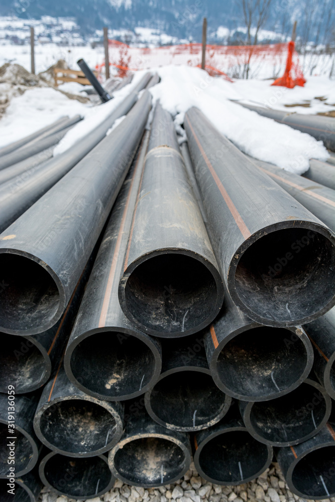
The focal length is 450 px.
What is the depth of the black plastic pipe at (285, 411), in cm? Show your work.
Endpoints: (246, 428), (331, 401)
Actual size ≈ 18.4 cm
Apparent size = √((331 - 246)² + (428 - 401)²) = 89 px
Depth = focal length · actual size / apparent size = 450 · 18.4 / 89 = 93.0 cm
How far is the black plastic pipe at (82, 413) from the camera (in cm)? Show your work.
Endpoints: (43, 389), (120, 438)
Actual size ≈ 18.7 cm
Apparent size = √((120 - 43)² + (438 - 389)²) = 91 px
Depth = focal length · actual size / apparent size = 450 · 18.7 / 91 = 92.5 cm
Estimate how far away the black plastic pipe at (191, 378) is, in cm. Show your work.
Endpoints: (192, 335), (192, 431)
Actual size ≈ 19.9 cm
Apparent size = 431 - 335 = 96 px
Depth = focal length · actual size / apparent size = 450 · 19.9 / 96 = 93.3 cm
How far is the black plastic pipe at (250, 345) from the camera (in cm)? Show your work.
Endpoints: (205, 333), (306, 378)
Actual size ≈ 21.0 cm
Apparent size = √((306 - 205)² + (378 - 333)²) = 111 px
Depth = focal length · actual size / apparent size = 450 · 21.0 / 111 = 85.1 cm
